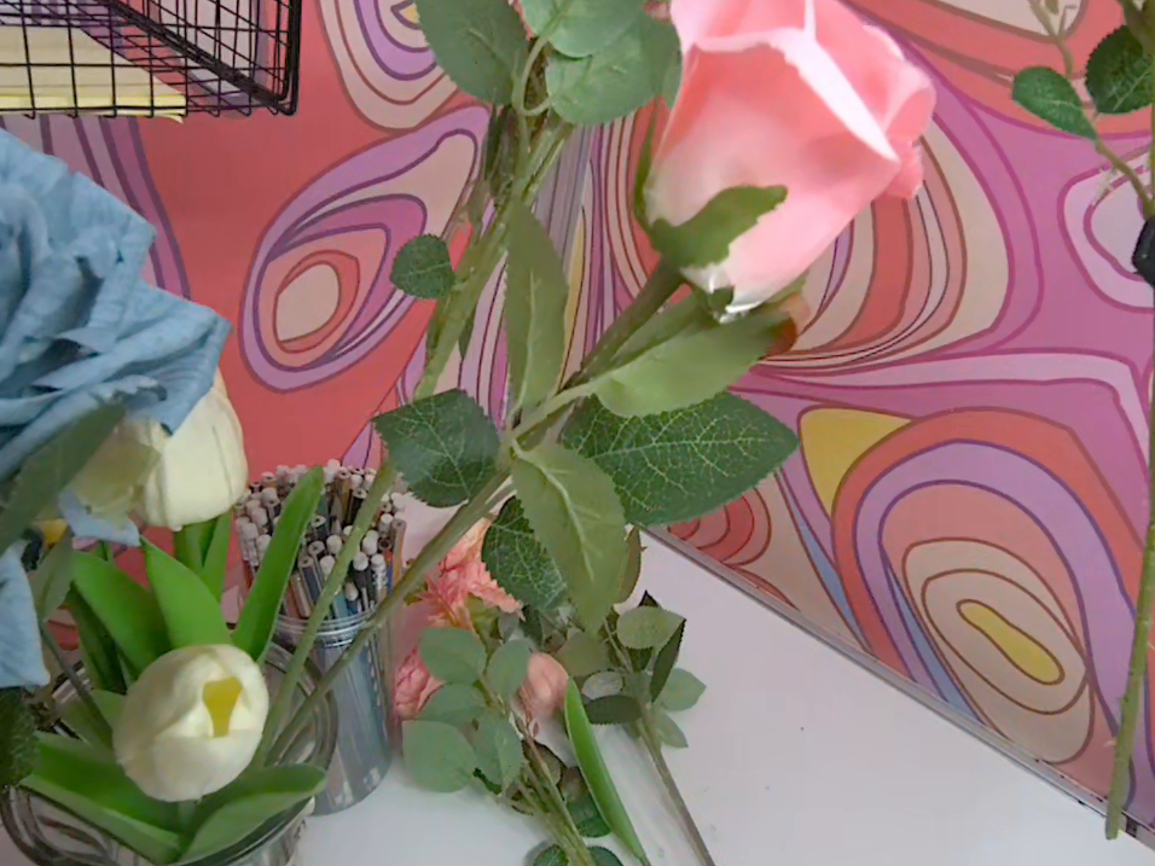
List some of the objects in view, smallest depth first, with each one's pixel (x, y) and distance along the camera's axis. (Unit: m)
1. white artificial tulip: [193, 721]; 0.179 m
2. white artificial tulip: [199, 472]; 0.235 m
3. pink artificial rose: [540, 698]; 0.560 m

